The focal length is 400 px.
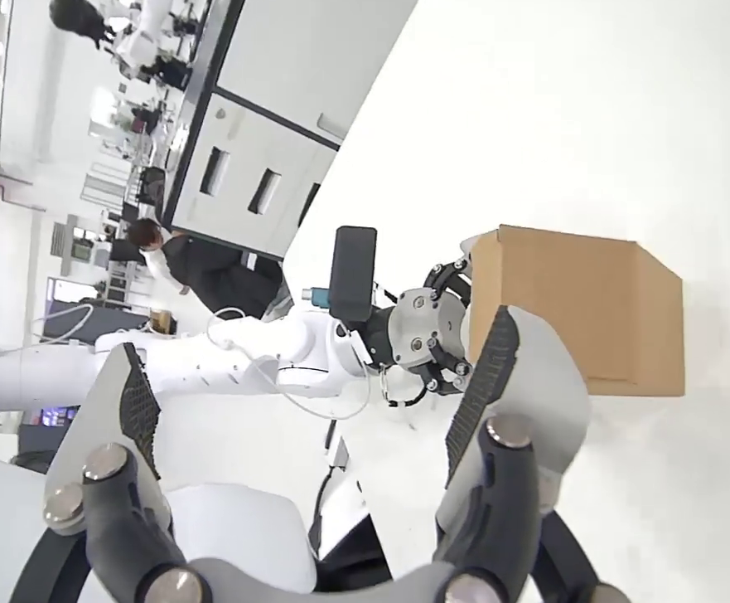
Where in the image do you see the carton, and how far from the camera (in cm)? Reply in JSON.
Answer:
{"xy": [581, 313], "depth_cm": 23.4}

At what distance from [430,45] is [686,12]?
0.35 meters

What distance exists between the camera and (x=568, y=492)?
306 mm

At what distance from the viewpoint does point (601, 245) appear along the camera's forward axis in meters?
0.24

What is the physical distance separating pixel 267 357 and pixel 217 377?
78mm

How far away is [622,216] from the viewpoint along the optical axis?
33.0cm

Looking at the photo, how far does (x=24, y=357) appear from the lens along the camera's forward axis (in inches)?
18.21

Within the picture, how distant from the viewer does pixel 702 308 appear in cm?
27.2

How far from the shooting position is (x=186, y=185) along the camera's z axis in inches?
39.92

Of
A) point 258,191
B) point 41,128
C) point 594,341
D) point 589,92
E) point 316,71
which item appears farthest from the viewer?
point 41,128

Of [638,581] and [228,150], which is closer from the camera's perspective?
[638,581]

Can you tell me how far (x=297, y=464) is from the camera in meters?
1.91

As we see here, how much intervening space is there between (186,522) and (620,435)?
0.47m

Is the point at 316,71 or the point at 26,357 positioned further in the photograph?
the point at 316,71

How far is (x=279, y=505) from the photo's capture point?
0.54m

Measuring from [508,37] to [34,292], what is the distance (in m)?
6.19

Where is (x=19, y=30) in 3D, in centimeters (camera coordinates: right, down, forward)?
(-398.6, -316.8, 421.4)

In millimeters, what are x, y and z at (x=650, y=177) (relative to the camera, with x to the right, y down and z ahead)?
(217, -95, 319)
